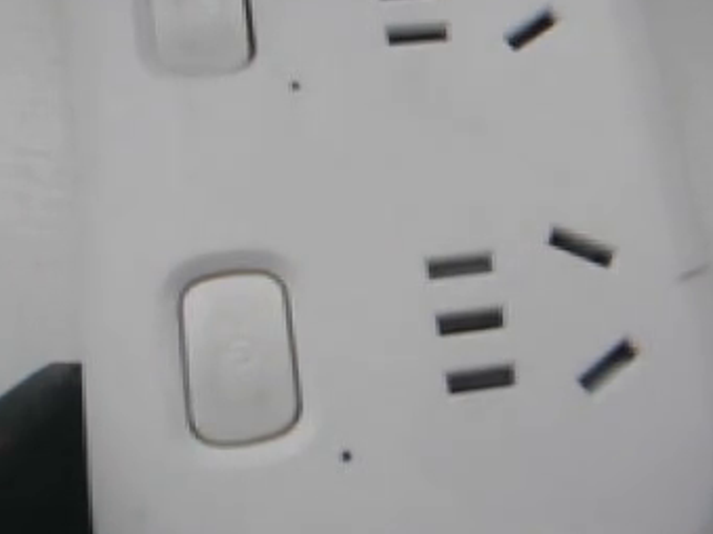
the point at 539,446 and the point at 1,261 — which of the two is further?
the point at 1,261

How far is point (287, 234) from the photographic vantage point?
111 mm

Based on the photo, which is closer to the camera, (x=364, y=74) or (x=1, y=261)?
(x=364, y=74)

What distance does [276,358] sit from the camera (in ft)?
0.35

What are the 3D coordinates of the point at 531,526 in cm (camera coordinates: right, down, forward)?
(1.7, 2.6, 10.4)

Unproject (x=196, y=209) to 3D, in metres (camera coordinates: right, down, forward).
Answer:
(-0.017, -0.006, 0.111)

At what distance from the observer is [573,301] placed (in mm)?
110

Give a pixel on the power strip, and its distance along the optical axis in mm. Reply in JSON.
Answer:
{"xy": [400, 171], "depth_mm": 113}

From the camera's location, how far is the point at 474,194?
0.370ft

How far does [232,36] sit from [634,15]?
0.05m

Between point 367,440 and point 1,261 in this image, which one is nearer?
point 367,440

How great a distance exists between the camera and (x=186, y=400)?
10.6 cm

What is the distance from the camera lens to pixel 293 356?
0.352ft

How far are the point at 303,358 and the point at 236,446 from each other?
0.036ft

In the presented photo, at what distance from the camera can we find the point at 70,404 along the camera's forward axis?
11.3 cm

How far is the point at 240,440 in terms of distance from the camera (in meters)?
0.10

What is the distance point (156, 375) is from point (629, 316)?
50mm
